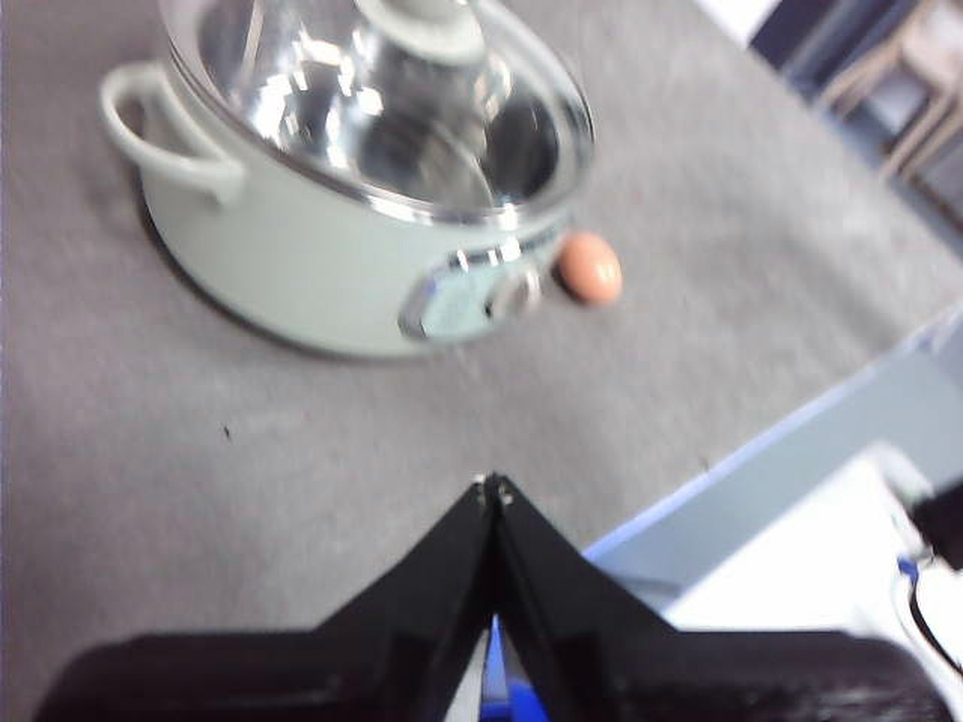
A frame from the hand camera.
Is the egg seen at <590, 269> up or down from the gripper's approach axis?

down

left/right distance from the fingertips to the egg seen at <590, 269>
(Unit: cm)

right 7.4 cm

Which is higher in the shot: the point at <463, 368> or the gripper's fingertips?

the point at <463, 368>

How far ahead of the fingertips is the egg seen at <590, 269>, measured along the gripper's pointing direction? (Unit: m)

approximately 0.391 m

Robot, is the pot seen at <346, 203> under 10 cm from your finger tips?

no

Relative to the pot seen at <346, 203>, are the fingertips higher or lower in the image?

lower

